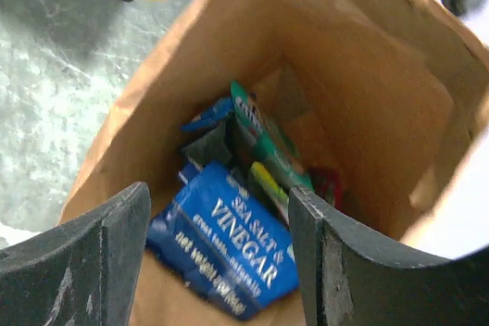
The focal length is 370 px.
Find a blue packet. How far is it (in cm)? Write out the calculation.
Pixel: (214, 235)
Edge pixels: (175, 197), (277, 298)
Size in pixels = √((277 - 175)² + (298 - 197)²) = 144 px
Physical size ≈ 12.8 cm
Depth = focal length · physical size / size in pixels = 370 · 12.8 / 144 = 32.9 cm
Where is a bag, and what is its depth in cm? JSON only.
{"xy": [379, 84], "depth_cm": 27.0}
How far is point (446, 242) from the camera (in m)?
0.56
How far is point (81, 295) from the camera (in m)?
0.08
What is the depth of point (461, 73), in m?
0.18
